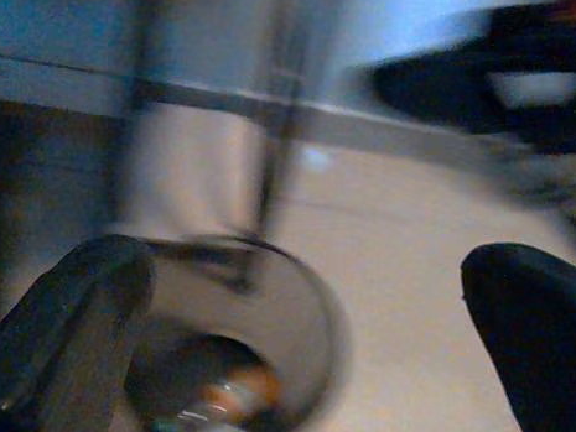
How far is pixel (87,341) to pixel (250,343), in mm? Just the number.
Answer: 701
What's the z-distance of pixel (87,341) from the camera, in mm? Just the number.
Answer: 68
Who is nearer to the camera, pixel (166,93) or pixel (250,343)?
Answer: pixel (250,343)
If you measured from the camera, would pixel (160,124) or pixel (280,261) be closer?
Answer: pixel (280,261)
